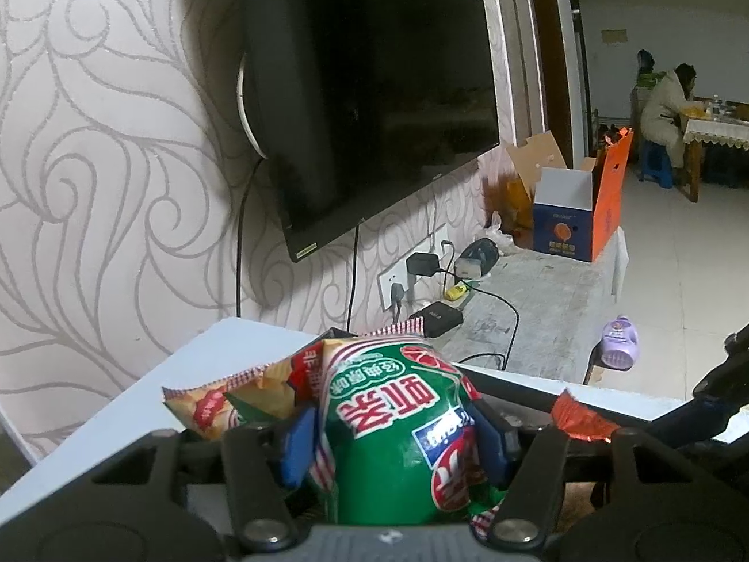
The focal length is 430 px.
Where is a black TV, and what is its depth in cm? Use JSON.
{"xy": [371, 78], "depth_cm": 65.6}
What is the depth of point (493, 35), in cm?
132.0
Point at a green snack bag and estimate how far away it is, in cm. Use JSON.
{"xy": [396, 457], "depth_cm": 11.0}
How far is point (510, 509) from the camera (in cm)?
6.5
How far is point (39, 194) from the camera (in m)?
0.332
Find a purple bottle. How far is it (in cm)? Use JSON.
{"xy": [620, 337], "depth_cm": 143.4}
